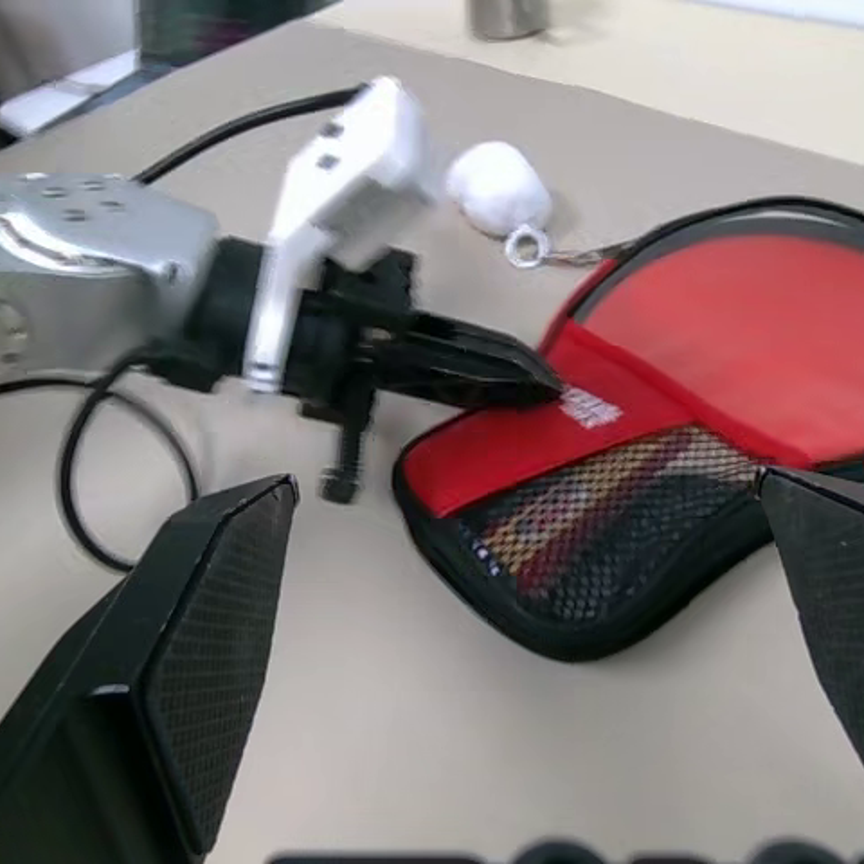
What's the white fluffy pom-pom's width (cm)? -> 4.5
please estimate depth for the white logo
Measure in cm. -> 29.7
What distance is there between the white fluffy pom-pom @ (497,188) and the white logo @ (585,409) (cm)? -> 16.9
